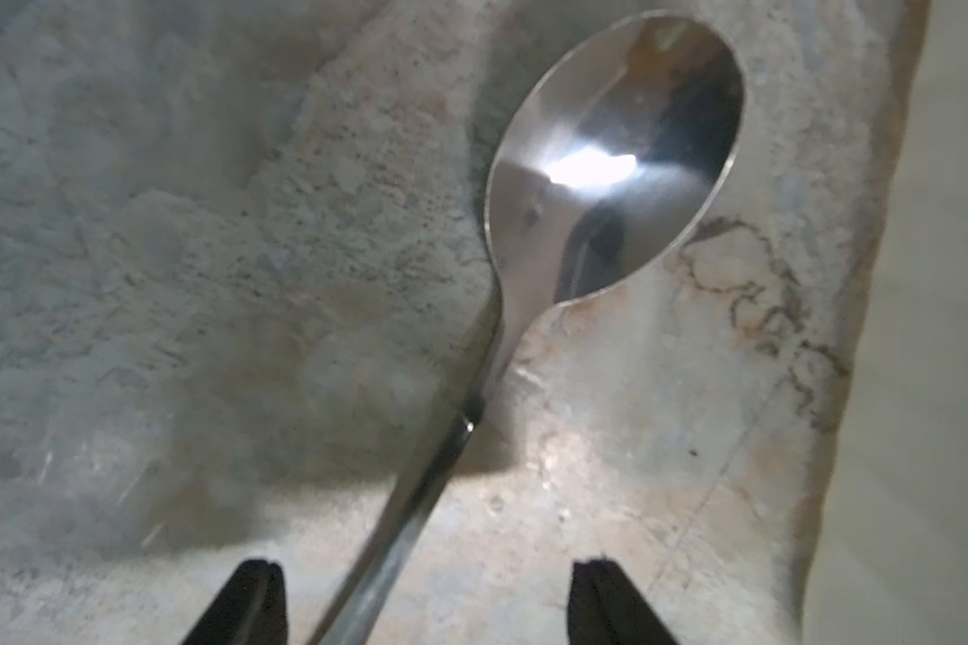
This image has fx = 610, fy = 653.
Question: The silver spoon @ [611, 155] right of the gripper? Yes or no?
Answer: yes

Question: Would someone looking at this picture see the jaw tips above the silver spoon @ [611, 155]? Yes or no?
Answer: no

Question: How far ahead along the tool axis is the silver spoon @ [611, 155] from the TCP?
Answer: about 28 mm

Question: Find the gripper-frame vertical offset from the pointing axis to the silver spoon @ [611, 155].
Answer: up: 57 mm

